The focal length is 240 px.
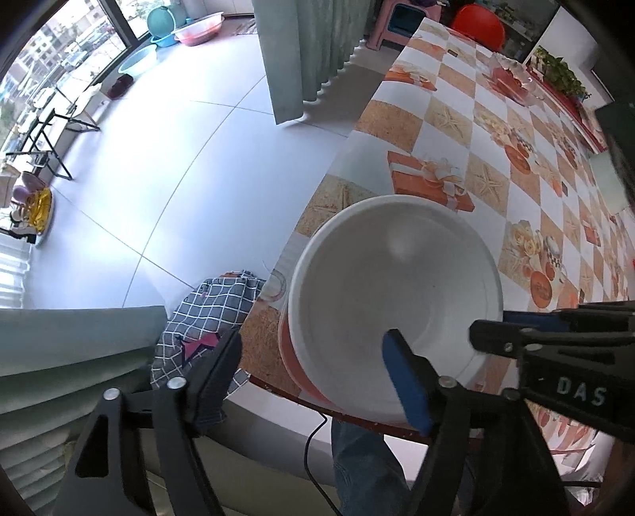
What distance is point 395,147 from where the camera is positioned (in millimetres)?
219

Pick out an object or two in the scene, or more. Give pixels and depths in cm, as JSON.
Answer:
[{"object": "table", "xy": [495, 131], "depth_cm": 23.7}, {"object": "bowl", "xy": [397, 286], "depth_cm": 17.2}, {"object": "checked cloth", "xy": [206, 313], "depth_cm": 64.8}]

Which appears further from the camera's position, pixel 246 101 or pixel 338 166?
pixel 246 101

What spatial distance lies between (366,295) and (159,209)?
0.902m

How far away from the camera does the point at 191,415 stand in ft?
0.197

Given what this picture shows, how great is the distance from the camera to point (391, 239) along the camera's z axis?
6.29 inches

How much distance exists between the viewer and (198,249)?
75.3cm

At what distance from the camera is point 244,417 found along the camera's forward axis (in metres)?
0.682

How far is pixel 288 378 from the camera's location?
185 millimetres

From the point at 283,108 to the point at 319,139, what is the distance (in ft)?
0.609

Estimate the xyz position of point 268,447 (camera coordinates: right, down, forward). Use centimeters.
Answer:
(-15.8, 60.4, 66.5)

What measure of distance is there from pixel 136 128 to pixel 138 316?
3.322 feet

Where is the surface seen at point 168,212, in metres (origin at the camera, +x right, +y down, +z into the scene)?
(-0.538, -0.214, 0.770)

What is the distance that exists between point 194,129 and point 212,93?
25.5 centimetres

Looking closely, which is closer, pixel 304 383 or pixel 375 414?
pixel 375 414

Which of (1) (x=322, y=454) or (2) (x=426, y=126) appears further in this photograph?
(1) (x=322, y=454)

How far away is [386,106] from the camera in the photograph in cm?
23.0

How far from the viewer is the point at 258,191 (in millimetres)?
794
